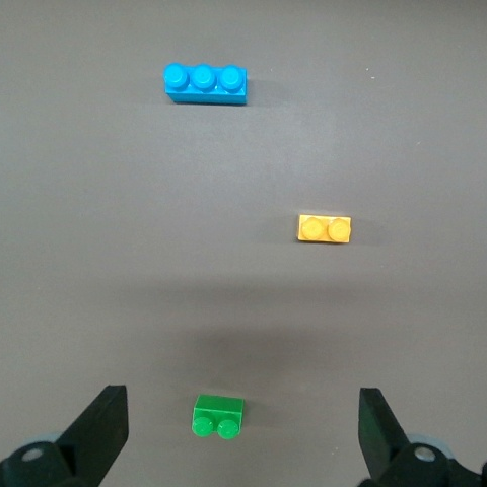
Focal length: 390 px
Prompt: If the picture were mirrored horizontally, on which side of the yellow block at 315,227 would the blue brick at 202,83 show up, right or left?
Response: right

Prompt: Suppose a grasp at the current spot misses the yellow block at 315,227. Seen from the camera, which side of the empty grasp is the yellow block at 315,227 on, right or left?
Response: right

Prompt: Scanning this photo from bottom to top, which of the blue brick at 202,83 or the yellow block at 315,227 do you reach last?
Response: the blue brick

